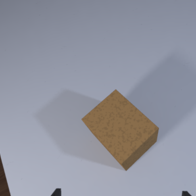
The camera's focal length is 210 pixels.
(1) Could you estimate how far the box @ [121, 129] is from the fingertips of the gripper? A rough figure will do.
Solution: The gap is 14 centimeters.
